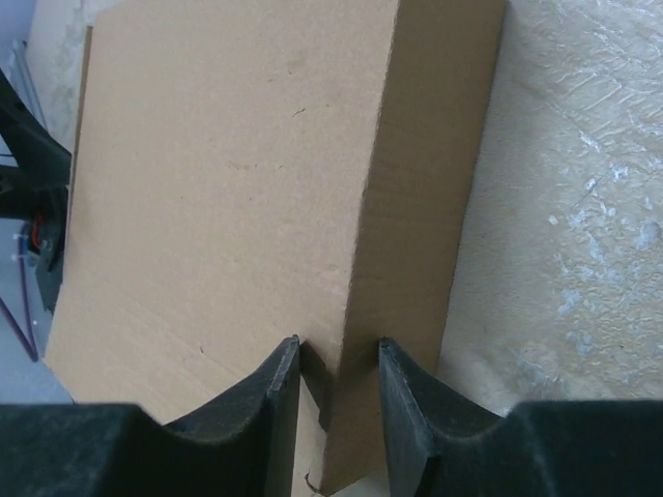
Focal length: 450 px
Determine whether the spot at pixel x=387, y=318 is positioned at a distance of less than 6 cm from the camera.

nope

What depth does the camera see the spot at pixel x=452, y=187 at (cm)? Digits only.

16.2

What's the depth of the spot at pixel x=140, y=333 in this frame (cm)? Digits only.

22.3

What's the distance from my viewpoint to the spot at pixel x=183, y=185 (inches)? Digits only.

7.9

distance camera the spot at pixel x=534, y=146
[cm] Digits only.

15.7

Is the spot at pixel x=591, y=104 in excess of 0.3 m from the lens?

nope

